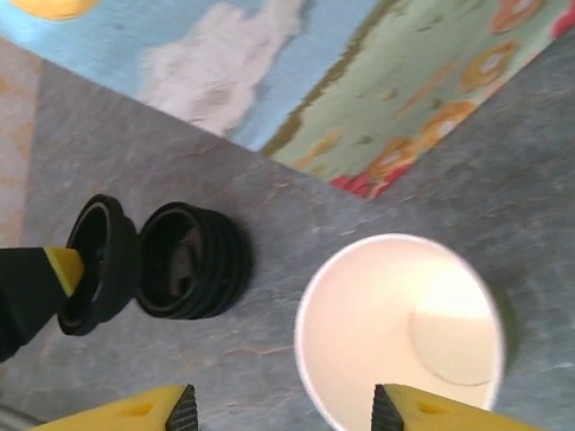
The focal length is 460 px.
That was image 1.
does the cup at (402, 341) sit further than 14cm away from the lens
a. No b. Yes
b
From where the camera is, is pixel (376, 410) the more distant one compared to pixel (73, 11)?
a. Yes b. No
b
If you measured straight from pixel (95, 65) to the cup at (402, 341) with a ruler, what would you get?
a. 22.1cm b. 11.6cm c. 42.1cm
a
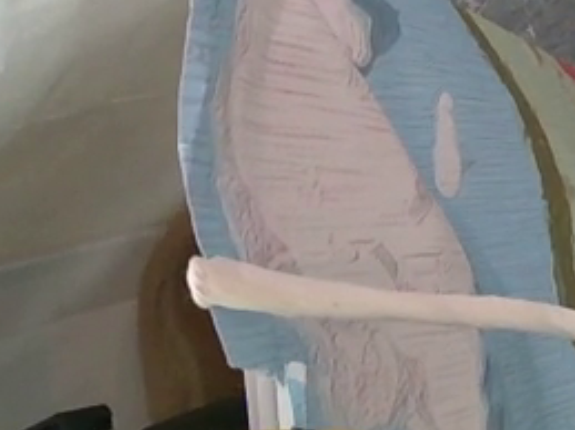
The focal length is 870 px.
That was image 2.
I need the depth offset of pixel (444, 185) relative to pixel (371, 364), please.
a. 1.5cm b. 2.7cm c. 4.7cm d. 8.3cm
b
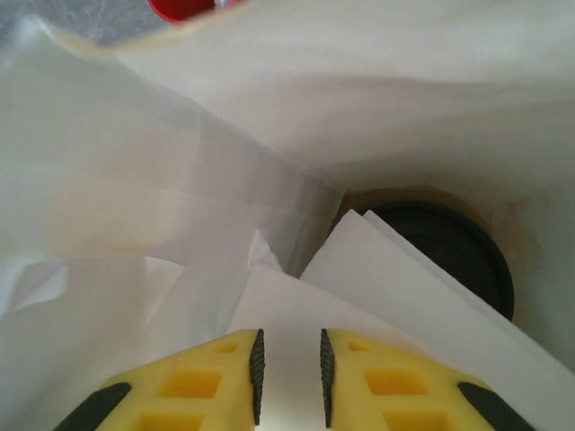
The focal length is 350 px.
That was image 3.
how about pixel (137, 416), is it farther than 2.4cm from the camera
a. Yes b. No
a
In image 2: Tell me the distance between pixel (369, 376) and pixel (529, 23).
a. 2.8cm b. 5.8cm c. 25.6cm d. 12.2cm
c
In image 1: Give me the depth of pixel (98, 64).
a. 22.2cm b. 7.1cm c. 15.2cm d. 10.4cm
c
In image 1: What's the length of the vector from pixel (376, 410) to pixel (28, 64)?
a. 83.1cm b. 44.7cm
a
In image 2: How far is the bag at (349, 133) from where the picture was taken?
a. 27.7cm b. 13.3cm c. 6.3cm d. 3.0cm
b
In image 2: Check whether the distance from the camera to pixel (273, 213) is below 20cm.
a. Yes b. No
a
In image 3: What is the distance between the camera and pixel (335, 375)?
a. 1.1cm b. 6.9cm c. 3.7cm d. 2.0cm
b
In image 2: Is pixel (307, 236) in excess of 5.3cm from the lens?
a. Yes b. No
a
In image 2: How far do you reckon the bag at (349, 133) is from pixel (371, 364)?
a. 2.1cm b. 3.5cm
b
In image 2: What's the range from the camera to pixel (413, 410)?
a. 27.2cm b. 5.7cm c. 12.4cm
c
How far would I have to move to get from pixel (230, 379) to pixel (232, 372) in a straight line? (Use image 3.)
0.2cm.
